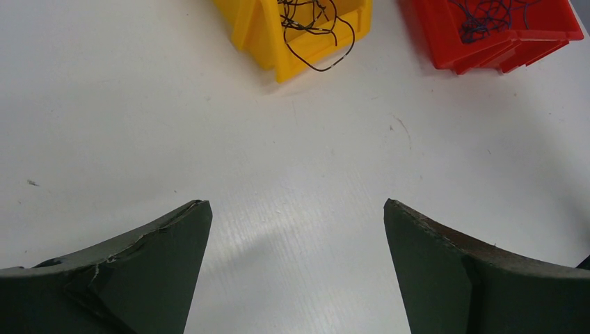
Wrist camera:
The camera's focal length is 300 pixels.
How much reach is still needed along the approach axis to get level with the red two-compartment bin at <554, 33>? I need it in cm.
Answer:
About 23.9 centimetres along the axis.
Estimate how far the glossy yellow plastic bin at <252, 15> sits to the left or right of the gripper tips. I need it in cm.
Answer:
3.4 centimetres left, more or less.
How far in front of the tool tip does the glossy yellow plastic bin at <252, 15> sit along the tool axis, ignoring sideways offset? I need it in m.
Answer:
Roughly 0.151 metres.
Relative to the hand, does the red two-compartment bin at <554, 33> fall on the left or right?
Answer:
Easy: right.
